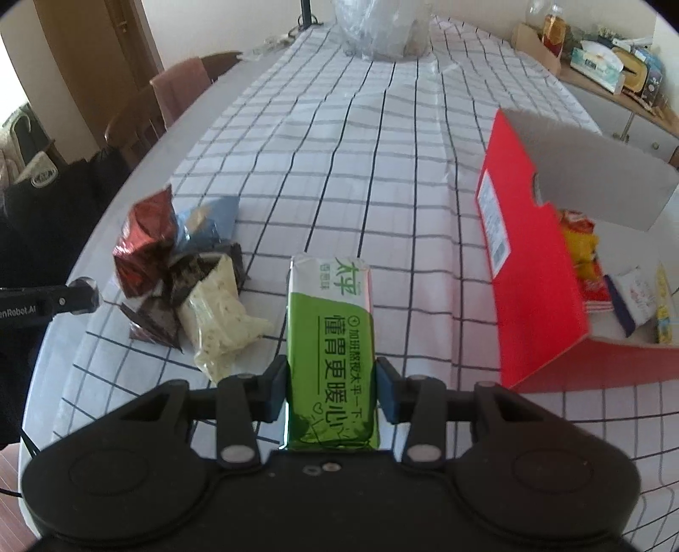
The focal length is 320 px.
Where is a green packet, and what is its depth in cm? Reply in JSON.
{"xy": [331, 349], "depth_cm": 12.5}
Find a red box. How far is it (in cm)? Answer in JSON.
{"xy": [552, 347], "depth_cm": 14.1}
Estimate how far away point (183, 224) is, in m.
0.312
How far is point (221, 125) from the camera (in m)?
0.432
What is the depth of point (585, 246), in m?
0.206
